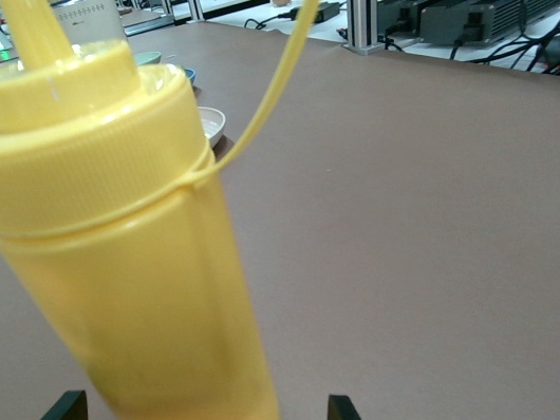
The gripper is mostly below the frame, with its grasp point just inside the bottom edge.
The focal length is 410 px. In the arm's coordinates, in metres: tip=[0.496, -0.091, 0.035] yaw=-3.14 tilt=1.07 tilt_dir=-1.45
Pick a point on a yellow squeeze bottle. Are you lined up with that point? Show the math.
Yellow squeeze bottle: at (84, 166)
Going straight down, the gripper lands at: (211, 403)
Error right in the picture ≈ 0.005 m, ignoring height (the point only appears left of the landing spot because of the viewpoint)
Error up in the picture ≈ -0.022 m, ignoring height (the point only appears above the landing spot because of the viewpoint)
Picture right, in the arm's axes = (cos(yaw), sin(yaw)) = (cos(-3.14), sin(-3.14)) = (-1.000, -0.002)
Picture up, in the arm's axes = (-sin(yaw), cos(yaw)) = (0.002, -1.000)
Move = error right × picture right + error up × picture up = 0.005 × (-1.000, -0.002) + (-0.022) × (0.002, -1.000) = (-0.005, 0.022) m
Target = tip + move = (0.496, -0.091) + (-0.005, 0.022) = (0.491, -0.069) m
Distance to move = √((-0.005)² + 0.022²) = 0.023 m
Lined up (within 0.02 m)? 0.023 ≥ 0.02, so no
